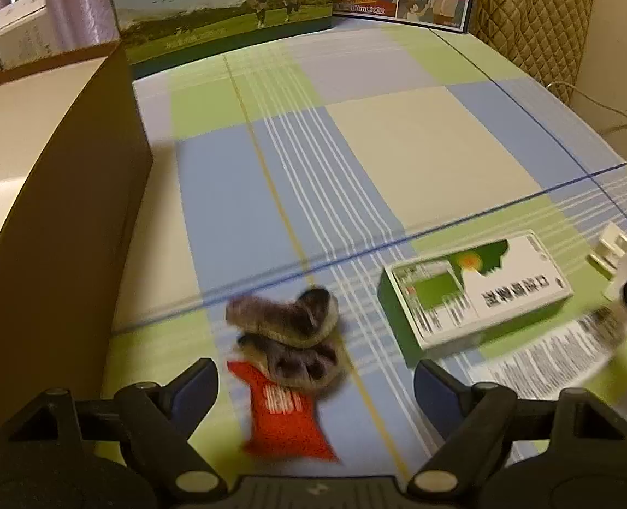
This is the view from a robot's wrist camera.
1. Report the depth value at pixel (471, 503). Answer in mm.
The depth is 55 mm.
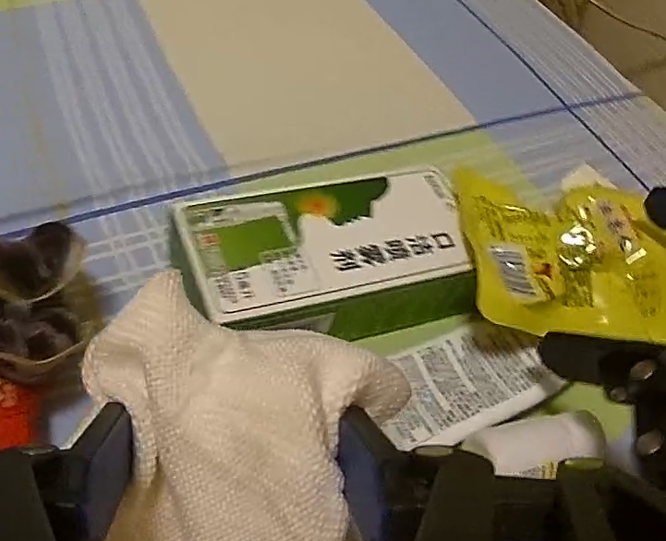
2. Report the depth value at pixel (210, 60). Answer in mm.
The depth is 339 mm.
